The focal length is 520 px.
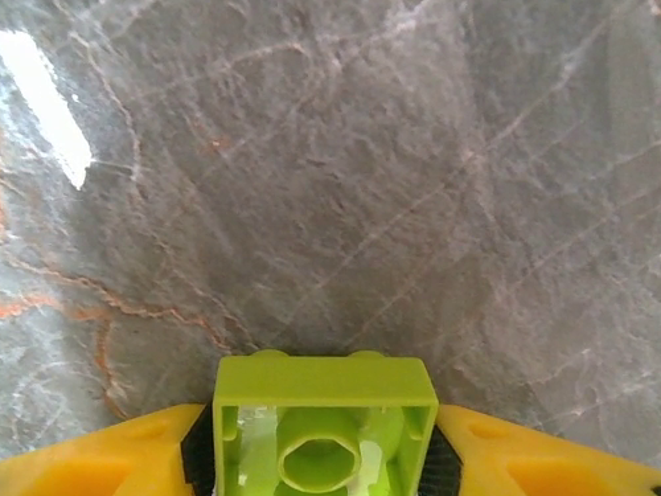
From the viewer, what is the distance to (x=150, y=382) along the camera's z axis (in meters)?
0.086

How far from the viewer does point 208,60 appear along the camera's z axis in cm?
6.2

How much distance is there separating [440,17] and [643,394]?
7.9 centimetres

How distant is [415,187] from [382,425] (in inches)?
1.55

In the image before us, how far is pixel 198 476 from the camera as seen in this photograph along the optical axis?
0.083 metres

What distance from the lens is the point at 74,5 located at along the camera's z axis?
5.8cm

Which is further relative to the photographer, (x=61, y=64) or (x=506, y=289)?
(x=506, y=289)

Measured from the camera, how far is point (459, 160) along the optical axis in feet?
0.236

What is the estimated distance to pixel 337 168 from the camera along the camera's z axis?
0.233ft

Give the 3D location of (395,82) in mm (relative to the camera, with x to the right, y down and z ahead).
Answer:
(8, -21, 66)

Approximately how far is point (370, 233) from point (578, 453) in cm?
4.1

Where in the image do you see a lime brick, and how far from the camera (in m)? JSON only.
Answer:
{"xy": [323, 426], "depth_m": 0.078}

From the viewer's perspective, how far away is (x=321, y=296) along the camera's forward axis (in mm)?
81

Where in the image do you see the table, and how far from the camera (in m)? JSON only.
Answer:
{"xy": [290, 117], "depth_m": 0.067}

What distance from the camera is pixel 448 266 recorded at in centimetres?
8.0

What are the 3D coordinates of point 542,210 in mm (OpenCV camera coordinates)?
(31, -5, 77)
